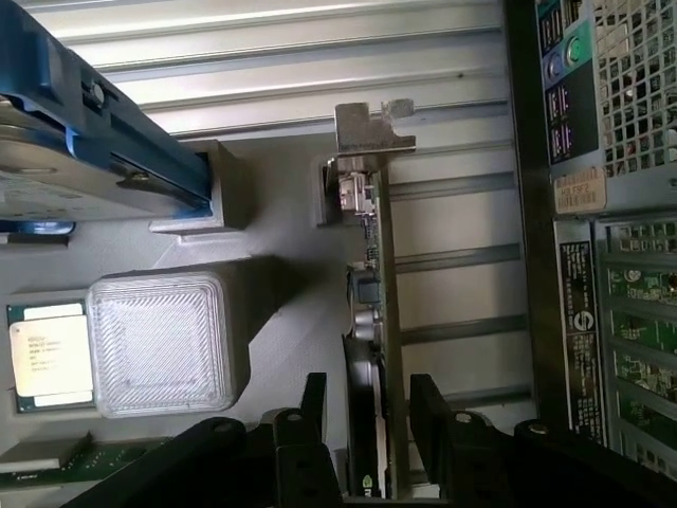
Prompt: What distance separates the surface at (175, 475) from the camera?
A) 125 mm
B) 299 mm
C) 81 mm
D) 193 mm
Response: C

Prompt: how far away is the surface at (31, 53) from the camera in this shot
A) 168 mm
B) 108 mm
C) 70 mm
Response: C

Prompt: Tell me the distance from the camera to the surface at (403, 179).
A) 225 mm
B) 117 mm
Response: A

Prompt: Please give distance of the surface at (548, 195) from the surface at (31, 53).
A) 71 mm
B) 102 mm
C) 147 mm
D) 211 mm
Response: D

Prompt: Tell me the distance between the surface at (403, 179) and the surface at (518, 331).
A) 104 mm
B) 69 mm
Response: A

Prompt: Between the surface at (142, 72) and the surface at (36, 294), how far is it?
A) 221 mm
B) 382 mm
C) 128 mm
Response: C

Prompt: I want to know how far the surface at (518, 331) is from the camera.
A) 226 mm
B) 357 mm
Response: A

